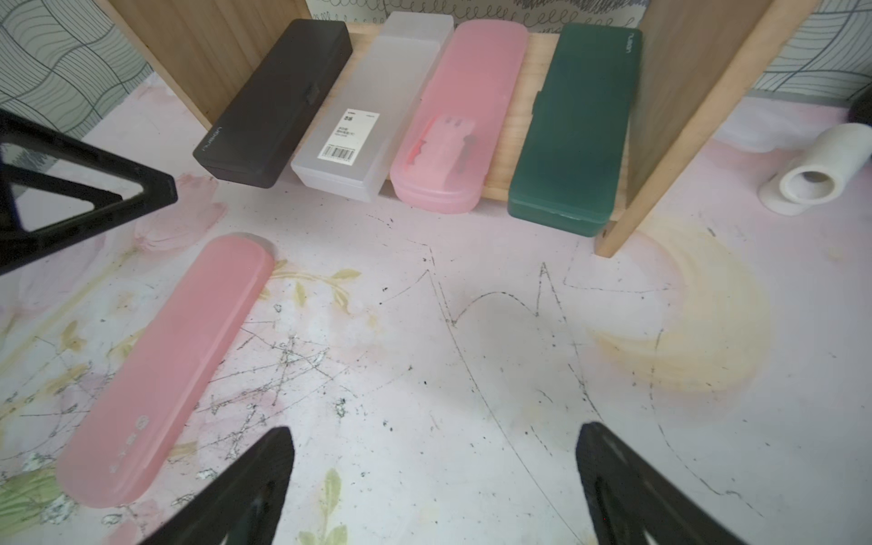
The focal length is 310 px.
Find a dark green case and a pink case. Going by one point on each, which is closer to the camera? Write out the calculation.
Dark green case: at (564, 182), depth ≈ 21.1 cm
Pink case: at (116, 451), depth ≈ 23.4 cm
Depths: 21.1 < 23.4
Closer to the camera: dark green case
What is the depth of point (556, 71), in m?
0.260
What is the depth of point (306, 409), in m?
0.251
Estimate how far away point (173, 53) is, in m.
0.252
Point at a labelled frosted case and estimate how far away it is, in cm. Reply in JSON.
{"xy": [340, 163], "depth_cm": 24.0}
